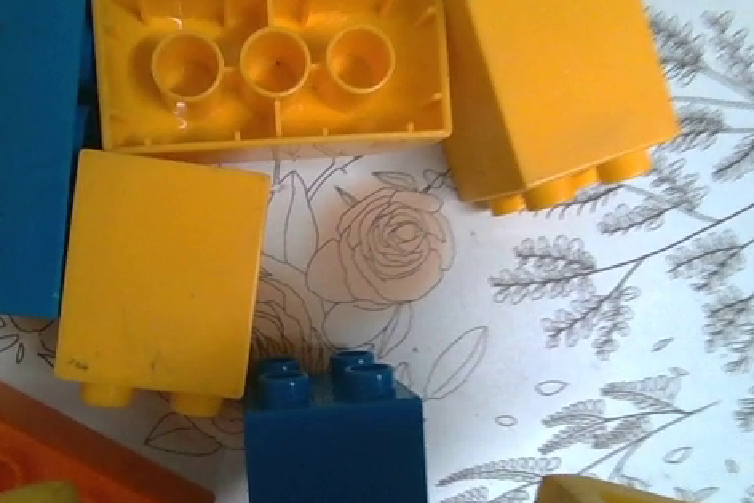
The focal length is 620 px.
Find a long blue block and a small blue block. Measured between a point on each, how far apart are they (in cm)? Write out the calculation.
Long blue block: pixel (10, 118), depth ~ 9.9 cm
Small blue block: pixel (339, 494), depth ~ 10.6 cm
Offset in the image plane ~ 8.2 cm
Depth offset = 10.6 - 9.9 = 0.7 cm
Straight-line distance = sqrt(offset in the image plane**2 + depth offset**2) = sqrt(8.2**2 + 0.7**2) = 8.2 cm
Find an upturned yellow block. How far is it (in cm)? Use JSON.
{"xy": [269, 63], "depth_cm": 12.0}
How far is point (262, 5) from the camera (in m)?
0.118
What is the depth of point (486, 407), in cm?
14.2
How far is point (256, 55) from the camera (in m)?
0.117
